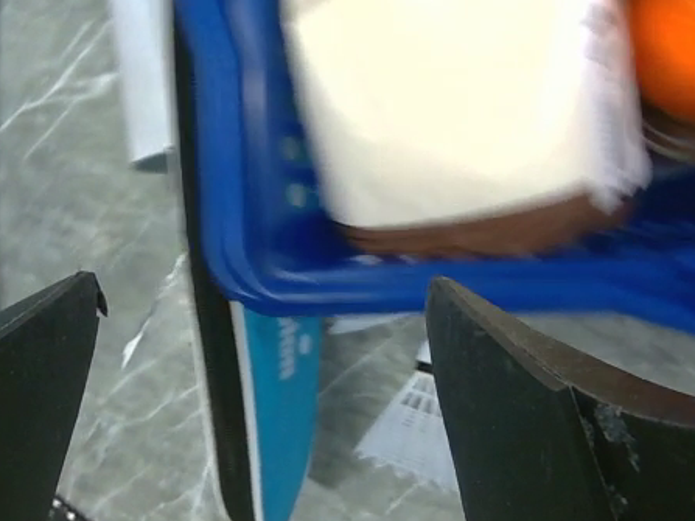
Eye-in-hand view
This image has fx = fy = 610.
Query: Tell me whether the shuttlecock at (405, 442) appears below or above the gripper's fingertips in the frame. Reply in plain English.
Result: In the frame, the shuttlecock at (405, 442) is below the gripper's fingertips.
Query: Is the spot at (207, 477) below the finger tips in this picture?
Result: Yes.
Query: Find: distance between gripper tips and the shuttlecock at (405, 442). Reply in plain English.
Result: Around 25.4 centimeters, I'd say.
